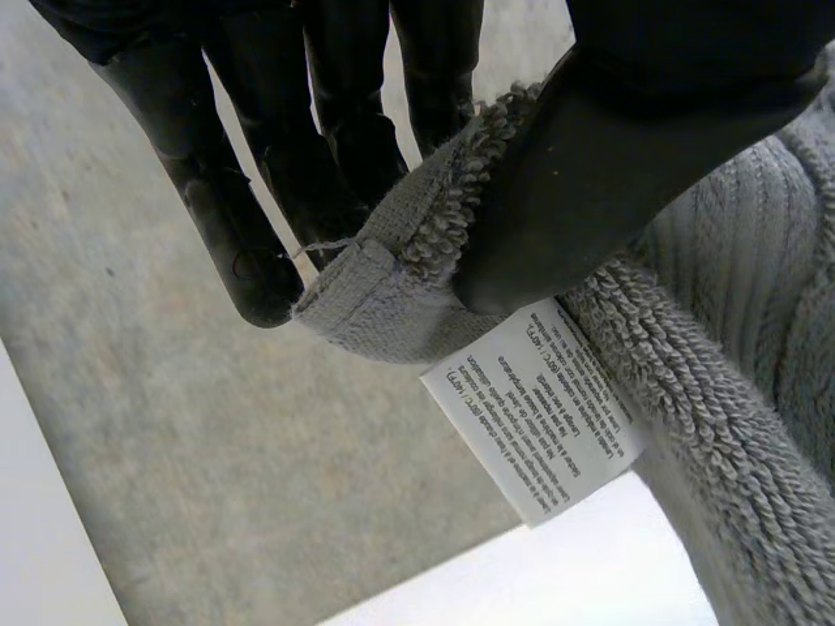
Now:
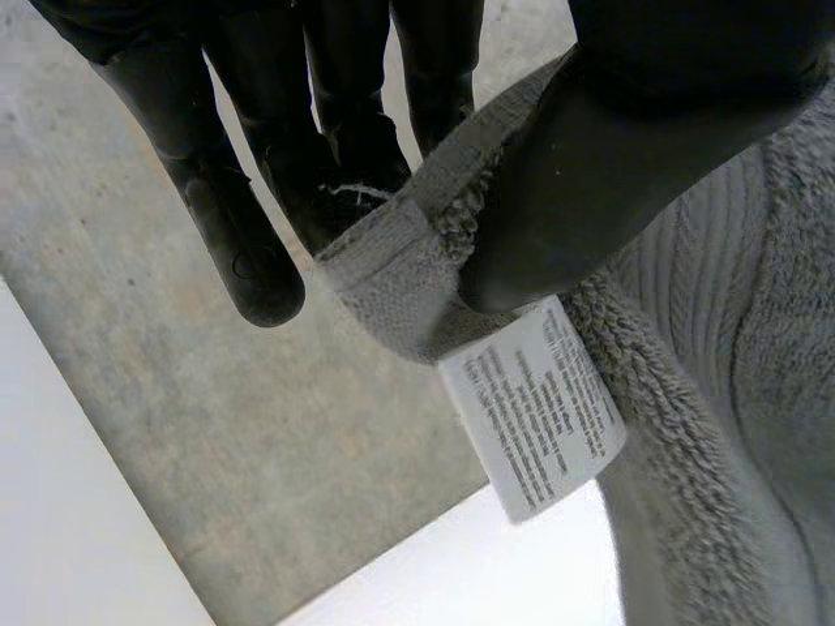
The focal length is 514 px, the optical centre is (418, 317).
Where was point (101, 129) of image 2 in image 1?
[100, 94]
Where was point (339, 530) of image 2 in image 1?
[302, 578]
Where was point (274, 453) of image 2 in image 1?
[243, 484]
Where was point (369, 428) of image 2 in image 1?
[352, 471]
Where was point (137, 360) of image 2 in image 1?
[104, 361]
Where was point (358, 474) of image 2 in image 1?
[332, 519]
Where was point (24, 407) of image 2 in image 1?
out of view
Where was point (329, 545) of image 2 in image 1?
[288, 593]
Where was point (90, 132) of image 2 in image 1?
[88, 95]
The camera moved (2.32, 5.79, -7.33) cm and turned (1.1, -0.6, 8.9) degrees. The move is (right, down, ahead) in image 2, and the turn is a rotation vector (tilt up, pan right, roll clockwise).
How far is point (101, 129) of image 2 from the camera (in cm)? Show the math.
In image 1: (100, 94)
Lens distortion: small
Corrected for the turn = (100, 94) rotated by (-1.1, 0.6, -8.9) degrees = (80, 158)
Parallax in y = 158 - 129 = 29 px
Pixels from centre = 158 - 317 = -159 px
Depth = (focal length * move down - pixels from centre * move ahead) / parallax = (514 * 5.79 - (-159) * (-7.33)) / 29 = (2976.06 - 1165.47) / 29 = 1810.59 / 29 = 62.4 cm
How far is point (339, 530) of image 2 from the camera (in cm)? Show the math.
In image 1: (302, 578)
Lens distortion: small
Corrected for the turn = (302, 578) rotated by (-1.1, 0.6, -8.9) degrees = (349, 605)
Parallax in y = 605 - 530 = 75 px
Pixels from centre = 605 - 317 = 288 px
Depth = (focal length * move down - pixels from centre * move ahead) / parallax = (514 * 5.79 - 288 * (-7.33)) / 75 = (2976.06 - (-2111.04)) / 75 = 5087.1 / 75 = 67.8 cm
